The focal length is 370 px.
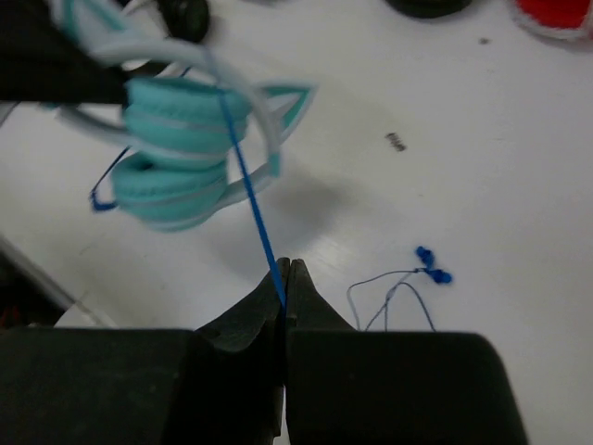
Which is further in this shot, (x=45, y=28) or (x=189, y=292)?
(x=189, y=292)

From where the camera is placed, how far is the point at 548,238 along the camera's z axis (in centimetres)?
38.6

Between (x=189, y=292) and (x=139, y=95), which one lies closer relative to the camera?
(x=139, y=95)

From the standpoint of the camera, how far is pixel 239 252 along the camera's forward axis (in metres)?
0.446

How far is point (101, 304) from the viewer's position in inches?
18.28

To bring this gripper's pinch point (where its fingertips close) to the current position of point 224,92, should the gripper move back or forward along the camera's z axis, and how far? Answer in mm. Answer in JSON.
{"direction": "forward", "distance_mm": 87}

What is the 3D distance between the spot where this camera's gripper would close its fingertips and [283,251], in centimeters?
28.8

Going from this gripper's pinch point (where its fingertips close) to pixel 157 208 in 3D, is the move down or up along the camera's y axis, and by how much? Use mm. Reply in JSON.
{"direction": "up", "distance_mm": 27}

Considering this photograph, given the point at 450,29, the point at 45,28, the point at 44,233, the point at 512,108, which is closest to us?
the point at 45,28

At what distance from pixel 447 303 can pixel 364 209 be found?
0.137 metres

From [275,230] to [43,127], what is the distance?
40.3 centimetres

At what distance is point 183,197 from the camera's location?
0.252 metres

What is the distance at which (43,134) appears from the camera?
0.540 m

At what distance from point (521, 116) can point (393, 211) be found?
18.7cm

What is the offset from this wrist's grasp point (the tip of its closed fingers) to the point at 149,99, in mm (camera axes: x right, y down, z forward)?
(-90, -93, 74)

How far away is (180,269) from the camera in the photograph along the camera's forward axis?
45.5 cm

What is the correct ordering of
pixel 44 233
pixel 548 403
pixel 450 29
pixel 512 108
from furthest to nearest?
1. pixel 44 233
2. pixel 450 29
3. pixel 512 108
4. pixel 548 403

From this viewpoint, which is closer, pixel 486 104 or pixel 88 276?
pixel 486 104

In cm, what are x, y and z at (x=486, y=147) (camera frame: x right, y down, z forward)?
(21.1, -8.3, 41.9)

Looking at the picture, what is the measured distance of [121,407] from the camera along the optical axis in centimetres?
3.0

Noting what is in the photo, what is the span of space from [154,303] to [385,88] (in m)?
0.396

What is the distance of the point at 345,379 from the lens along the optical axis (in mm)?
31

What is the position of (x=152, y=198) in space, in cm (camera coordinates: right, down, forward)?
(-10.3, -1.4, 24.5)

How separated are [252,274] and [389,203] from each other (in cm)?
18.3

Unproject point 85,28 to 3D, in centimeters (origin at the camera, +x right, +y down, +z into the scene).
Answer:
(-12.9, -11.3, 21.1)

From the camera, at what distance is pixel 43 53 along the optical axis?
0.205 meters

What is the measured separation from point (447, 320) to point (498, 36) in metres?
0.350
